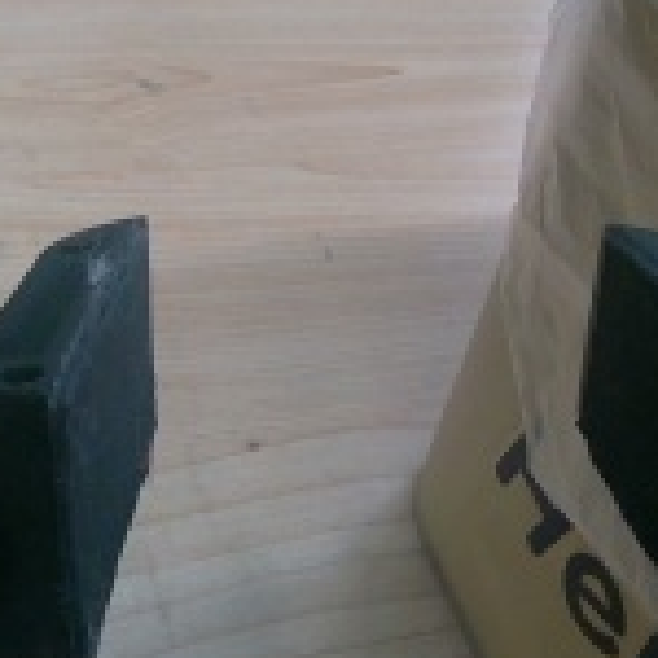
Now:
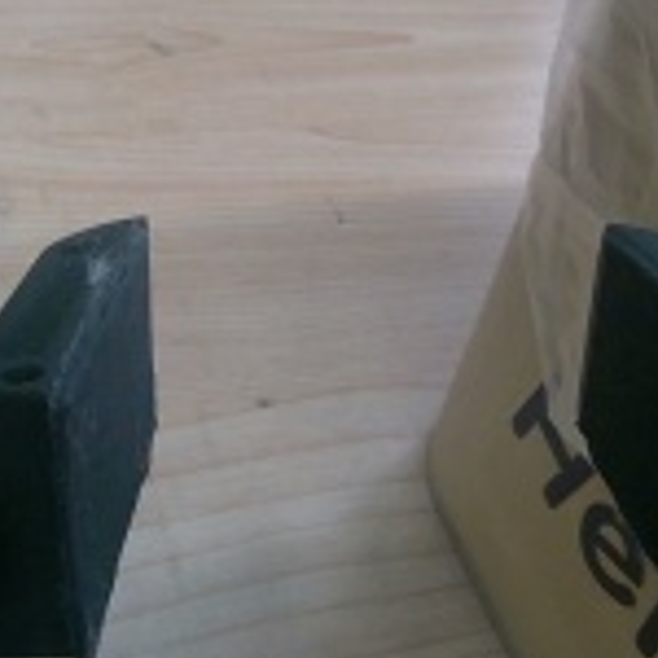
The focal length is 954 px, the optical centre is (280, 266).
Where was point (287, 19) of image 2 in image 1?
[275, 54]
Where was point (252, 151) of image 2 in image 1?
[241, 188]
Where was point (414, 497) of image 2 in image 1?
[403, 539]
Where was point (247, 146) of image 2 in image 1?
[236, 184]
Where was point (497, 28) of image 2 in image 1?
[485, 58]
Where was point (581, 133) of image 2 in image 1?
[556, 189]
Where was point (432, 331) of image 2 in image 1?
[420, 368]
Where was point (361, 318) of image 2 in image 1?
[350, 356]
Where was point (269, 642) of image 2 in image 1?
out of view
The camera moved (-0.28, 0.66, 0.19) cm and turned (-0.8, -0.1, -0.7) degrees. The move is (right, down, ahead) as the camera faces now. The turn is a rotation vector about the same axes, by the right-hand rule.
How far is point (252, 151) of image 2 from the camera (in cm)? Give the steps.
Match in image 1: (241, 188)
Lens distortion: small
Corrected for the turn = (241, 188) rotated by (0.8, 0.1, 0.7) degrees = (244, 174)
Disparity in y = 174 − 151 = 23 px
Pixels from centre = 174 − 266 = -92 px
Depth = (focal length × move down − pixels from centre × move ahead) ÷ disparity = (954 × 0.66 − (-92) × 0.19) ÷ 23 = (629.64 − (-17.48)) ÷ 23 = 647.12 ÷ 23 = 28.1 cm
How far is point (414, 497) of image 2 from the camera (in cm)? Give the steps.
Match in image 1: (403, 539)
Lens distortion: small
Corrected for the turn = (403, 539) rotated by (0.8, 0.1, 0.7) degrees = (401, 526)
Disparity in y = 526 − 497 = 29 px
Pixels from centre = 526 − 266 = 260 px
Depth = (focal length × move down − pixels from centre × move ahead) ÷ disparity = (954 × 0.66 − 260 × 0.19) ÷ 29 = (629.64 − 49.4) ÷ 29 = 580.24 ÷ 29 = 20.0 cm
